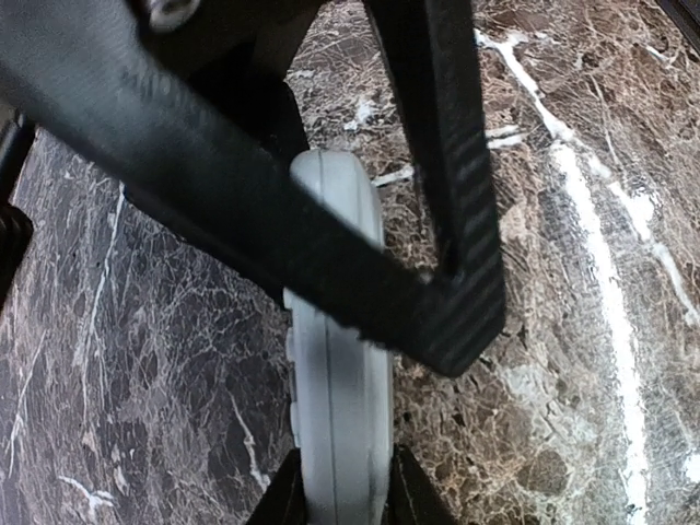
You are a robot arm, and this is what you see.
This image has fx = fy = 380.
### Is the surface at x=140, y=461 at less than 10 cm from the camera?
no

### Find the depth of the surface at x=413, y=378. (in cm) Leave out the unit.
11.9

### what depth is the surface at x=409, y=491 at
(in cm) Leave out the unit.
6.6

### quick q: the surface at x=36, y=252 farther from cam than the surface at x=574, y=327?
yes

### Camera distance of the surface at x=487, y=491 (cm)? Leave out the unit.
10.0

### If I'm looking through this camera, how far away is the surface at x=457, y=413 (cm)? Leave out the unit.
11.1

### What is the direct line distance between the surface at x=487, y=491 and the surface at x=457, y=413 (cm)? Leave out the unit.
2.9

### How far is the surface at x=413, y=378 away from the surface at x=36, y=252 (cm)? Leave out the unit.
31.6

